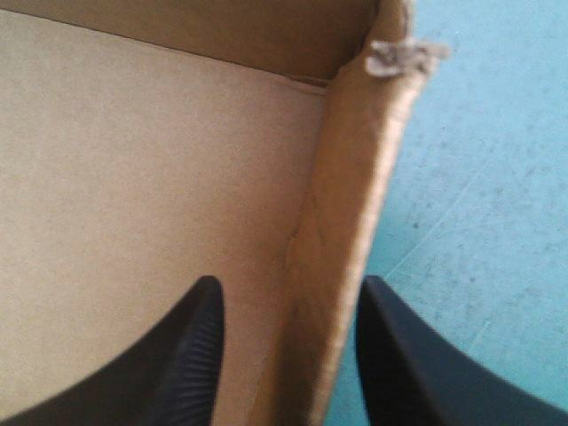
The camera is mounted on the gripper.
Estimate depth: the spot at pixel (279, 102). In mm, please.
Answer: 172
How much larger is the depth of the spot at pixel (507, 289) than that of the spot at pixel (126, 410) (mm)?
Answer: 114
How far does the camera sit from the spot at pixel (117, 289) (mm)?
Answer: 183
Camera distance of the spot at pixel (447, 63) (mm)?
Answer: 169
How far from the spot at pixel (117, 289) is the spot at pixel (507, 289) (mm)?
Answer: 158
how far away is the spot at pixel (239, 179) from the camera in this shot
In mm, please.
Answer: 176
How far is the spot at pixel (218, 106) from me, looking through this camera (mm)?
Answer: 174
